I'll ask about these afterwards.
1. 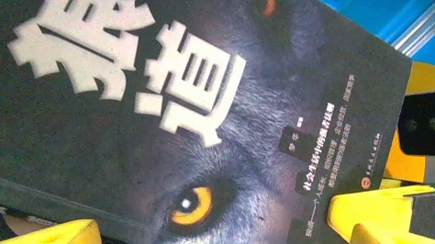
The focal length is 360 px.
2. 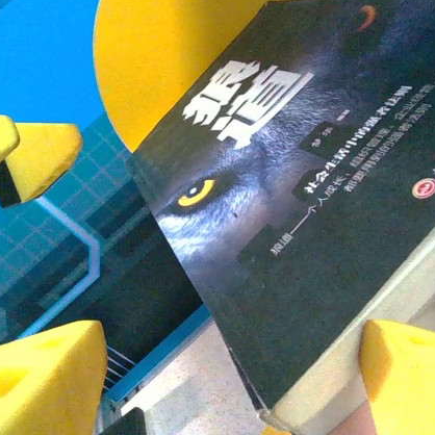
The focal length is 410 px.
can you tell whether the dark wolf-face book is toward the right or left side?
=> Right.
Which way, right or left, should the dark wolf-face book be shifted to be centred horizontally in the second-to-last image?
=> Right.
